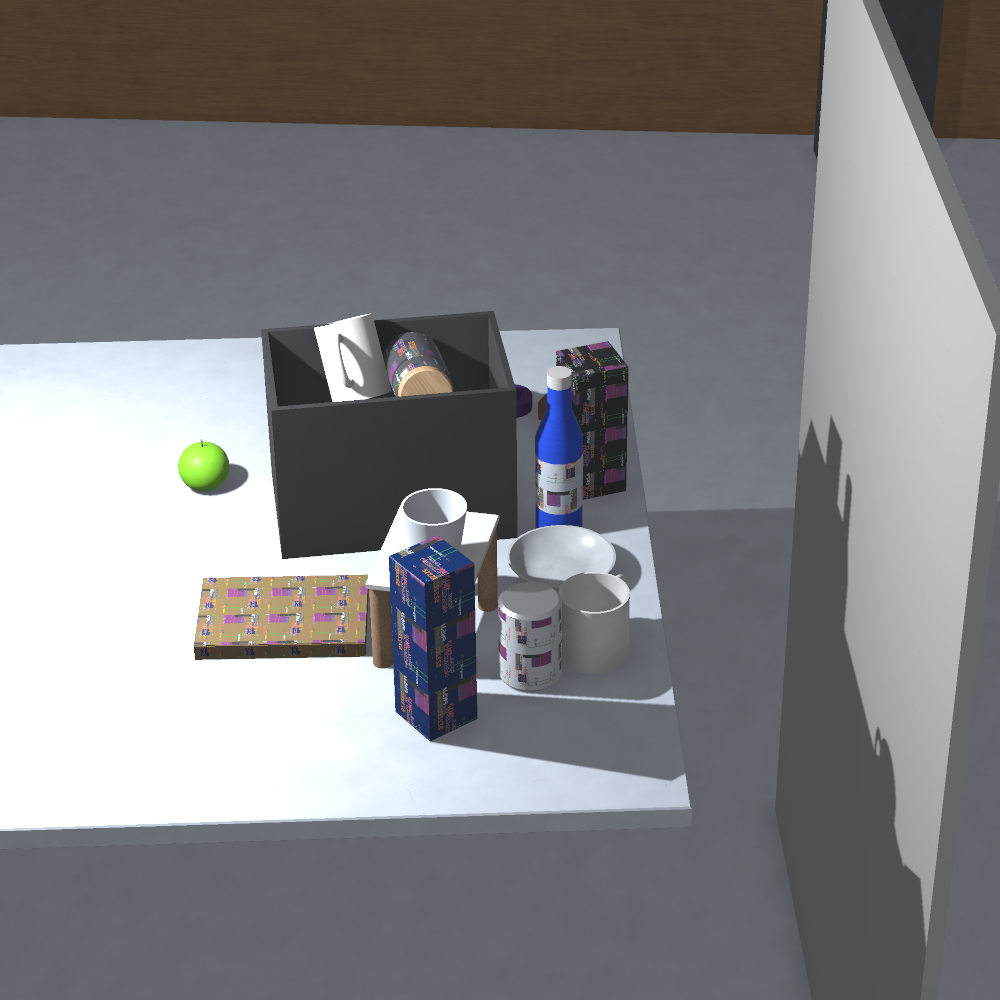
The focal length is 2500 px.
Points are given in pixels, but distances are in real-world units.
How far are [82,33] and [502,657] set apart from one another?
149.72 inches

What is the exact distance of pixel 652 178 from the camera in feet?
20.045

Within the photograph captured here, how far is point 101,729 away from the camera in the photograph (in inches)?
112.94

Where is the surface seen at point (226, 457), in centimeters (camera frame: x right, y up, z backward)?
(-35.7, 5.6, -326.4)

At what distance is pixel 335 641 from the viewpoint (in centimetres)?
296.9

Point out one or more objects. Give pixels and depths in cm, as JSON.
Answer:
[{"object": "box", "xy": [433, 637], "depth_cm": 276.7}, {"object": "can", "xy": [530, 636], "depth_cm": 286.8}]

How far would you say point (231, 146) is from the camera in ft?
20.621

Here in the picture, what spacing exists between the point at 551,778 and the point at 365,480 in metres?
0.510

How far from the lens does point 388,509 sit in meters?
3.128

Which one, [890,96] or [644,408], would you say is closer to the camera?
[890,96]

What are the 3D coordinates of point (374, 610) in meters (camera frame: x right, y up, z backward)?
(-0.146, -0.129, -2.913)

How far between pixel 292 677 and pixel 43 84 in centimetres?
378.4

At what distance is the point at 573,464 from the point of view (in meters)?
3.117

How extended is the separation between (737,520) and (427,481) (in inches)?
72.63

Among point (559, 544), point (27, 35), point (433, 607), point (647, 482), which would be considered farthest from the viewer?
point (27, 35)

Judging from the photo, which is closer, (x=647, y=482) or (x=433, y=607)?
(x=433, y=607)

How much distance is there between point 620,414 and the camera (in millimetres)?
3197

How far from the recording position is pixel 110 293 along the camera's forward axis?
5659 millimetres
